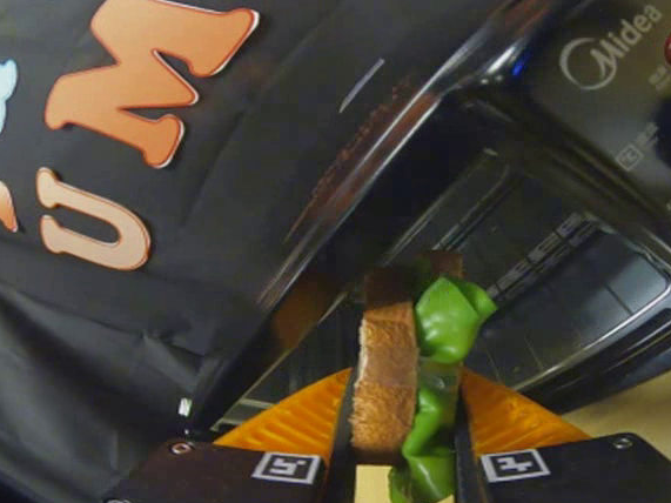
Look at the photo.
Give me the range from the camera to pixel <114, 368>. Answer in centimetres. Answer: I'd estimate 99.7 cm.
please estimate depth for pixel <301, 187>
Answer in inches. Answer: Its depth is about 28.9 in.
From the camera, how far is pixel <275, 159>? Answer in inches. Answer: I'd say 27.2 in.
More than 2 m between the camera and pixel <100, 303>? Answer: no
